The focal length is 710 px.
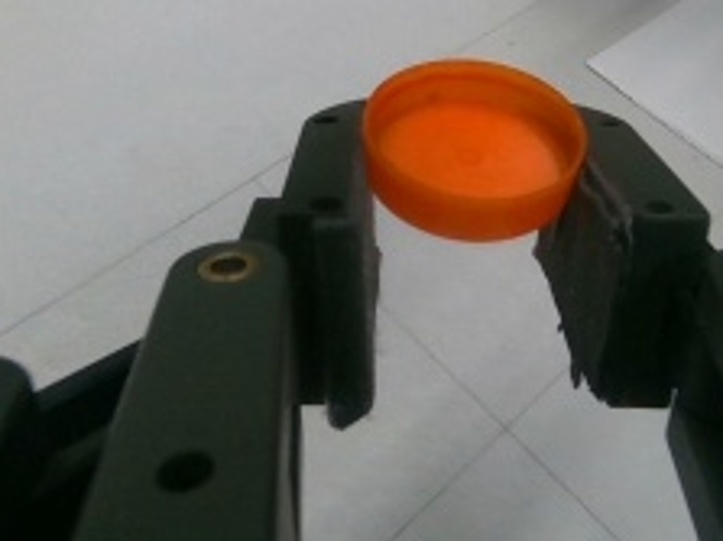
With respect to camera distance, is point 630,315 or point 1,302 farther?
point 1,302

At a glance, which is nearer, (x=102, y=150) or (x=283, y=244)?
(x=283, y=244)

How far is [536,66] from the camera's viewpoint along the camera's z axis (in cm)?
21.4

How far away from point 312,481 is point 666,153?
132mm

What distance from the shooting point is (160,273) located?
17.5cm

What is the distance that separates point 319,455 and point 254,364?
91mm

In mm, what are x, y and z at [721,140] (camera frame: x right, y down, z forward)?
(105, -38, 197)

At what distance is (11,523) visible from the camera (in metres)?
0.062

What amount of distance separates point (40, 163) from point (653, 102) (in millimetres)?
176

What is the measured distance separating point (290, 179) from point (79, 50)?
0.517ft

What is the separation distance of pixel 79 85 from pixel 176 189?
2.03 inches

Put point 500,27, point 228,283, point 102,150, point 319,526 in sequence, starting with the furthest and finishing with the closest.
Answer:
1. point 500,27
2. point 102,150
3. point 319,526
4. point 228,283

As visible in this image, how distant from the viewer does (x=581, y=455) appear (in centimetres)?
15.0

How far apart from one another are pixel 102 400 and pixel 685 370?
0.215 ft

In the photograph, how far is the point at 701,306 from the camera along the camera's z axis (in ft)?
0.254

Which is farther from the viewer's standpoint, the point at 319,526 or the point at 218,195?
the point at 218,195

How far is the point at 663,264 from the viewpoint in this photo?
0.267 ft

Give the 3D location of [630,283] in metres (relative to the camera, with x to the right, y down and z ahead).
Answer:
(0.032, 0.002, 0.083)

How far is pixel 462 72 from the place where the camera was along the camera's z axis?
109 millimetres

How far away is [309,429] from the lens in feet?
0.506

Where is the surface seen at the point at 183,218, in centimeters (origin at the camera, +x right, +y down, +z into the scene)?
(-4.5, -1.4, 18.3)

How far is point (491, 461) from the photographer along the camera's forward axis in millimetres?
150

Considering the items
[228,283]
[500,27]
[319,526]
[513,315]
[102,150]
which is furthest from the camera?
[500,27]
